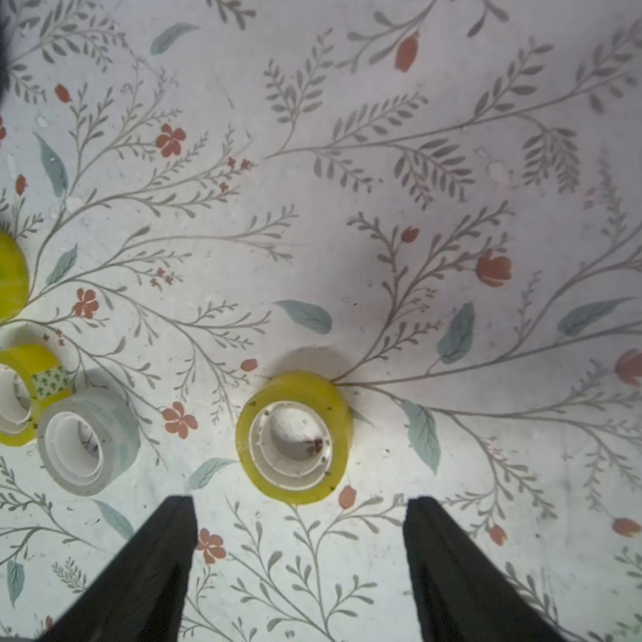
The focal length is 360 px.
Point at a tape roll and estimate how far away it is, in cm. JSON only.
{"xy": [293, 433], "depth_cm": 16.6}
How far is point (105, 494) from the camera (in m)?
0.200
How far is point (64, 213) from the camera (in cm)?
18.3
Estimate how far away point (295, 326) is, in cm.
15.9
